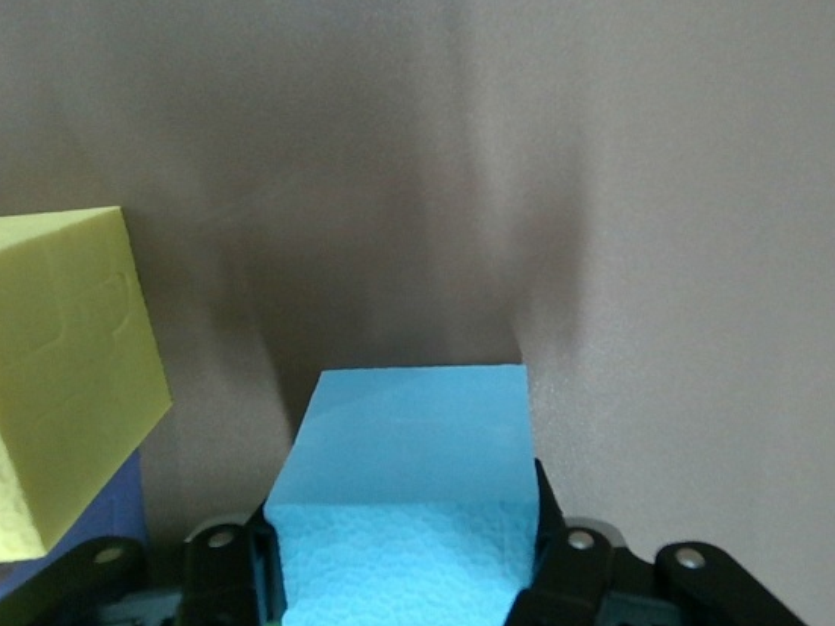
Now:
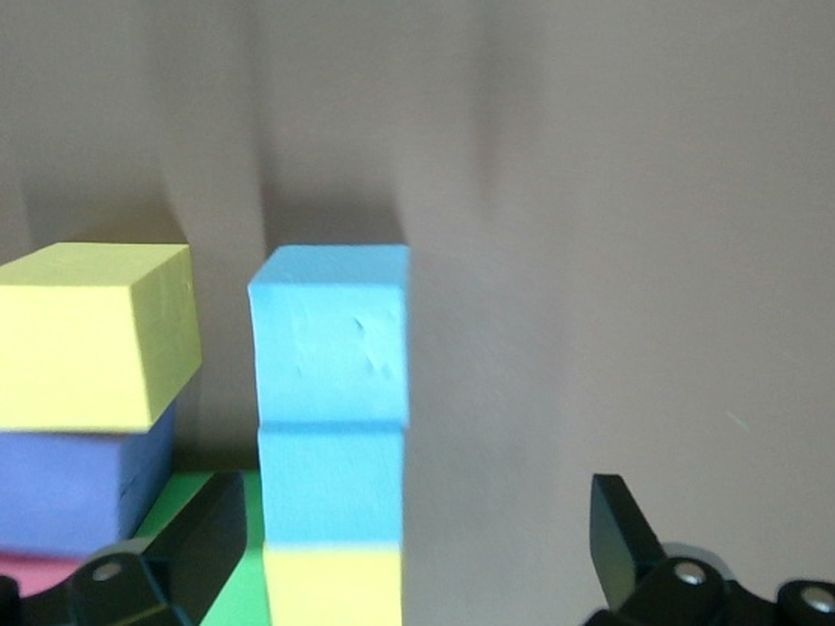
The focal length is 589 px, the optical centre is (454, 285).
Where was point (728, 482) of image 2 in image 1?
out of view
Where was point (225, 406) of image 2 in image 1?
[218, 471]
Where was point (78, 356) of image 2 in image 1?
out of view
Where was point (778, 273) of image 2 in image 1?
out of view
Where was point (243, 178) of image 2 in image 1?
[194, 68]
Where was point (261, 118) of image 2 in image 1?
out of view
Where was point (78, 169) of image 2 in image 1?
out of view
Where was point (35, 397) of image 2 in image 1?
out of view
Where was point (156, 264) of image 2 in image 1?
[37, 231]
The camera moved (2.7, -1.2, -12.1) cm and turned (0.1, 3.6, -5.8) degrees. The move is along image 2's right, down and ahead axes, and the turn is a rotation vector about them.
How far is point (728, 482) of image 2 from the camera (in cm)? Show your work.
Same point in image 1: out of view, so can't triangulate
Depth ≈ 32.6 cm
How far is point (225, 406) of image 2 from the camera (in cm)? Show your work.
Same point in image 1: (218, 471)
Lens distortion: small
Corrected for the turn = (218, 471) rotated by (-0.1, -3.6, 5.8) degrees = (155, 450)
Shift in x = 155 - 225 = -70 px
Pixels from centre = 155 - 454 = -299 px
Depth = (focal length * move right - pixels from centre * move ahead) / shift = (589 * 2.7 - (-299) * (-12.1)) / (-70) = (1590.3 - 3617.9) / (-70) = -2027.6 / (-70) = 29.0 cm
